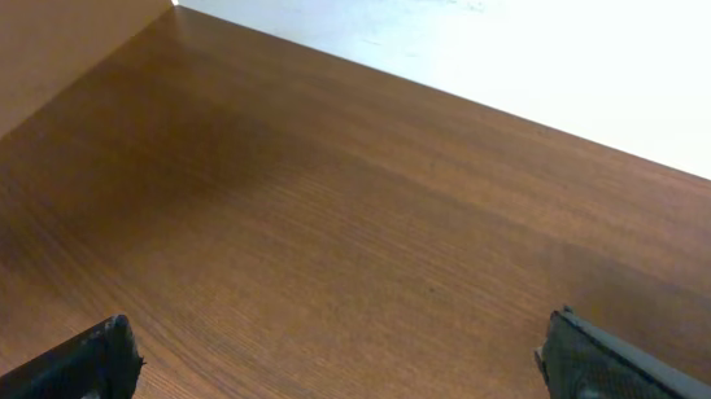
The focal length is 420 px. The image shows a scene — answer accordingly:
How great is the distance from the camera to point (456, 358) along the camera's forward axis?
0.36m

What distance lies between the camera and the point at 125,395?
0.295ft

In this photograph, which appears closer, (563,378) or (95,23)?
(563,378)

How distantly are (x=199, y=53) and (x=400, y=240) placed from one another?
399 millimetres

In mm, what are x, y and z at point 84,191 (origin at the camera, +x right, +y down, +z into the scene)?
(-298, -9, 453)

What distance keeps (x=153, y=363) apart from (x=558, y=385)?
0.35 meters

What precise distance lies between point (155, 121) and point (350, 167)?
0.835 ft

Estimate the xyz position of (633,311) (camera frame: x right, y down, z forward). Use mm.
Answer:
(251, 101, 386)

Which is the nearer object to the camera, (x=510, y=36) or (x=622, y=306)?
(x=622, y=306)

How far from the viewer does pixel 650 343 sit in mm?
370

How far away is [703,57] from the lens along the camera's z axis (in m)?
0.38

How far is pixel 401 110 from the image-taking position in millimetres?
526

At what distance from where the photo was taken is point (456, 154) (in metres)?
0.49

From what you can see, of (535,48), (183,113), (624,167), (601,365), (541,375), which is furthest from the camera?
(183,113)

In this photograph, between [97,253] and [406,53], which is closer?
[97,253]

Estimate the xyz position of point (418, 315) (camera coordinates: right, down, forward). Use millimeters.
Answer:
(56, 104, 382)

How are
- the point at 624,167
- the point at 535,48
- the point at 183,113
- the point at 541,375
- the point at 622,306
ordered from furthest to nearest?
the point at 183,113 → the point at 624,167 → the point at 535,48 → the point at 622,306 → the point at 541,375

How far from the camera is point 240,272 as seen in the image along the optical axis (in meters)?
0.40

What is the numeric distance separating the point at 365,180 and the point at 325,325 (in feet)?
0.54

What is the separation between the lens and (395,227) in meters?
0.43

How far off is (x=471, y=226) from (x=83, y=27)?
550mm

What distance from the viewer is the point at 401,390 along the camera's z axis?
1.139 feet

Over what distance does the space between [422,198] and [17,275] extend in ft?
1.34
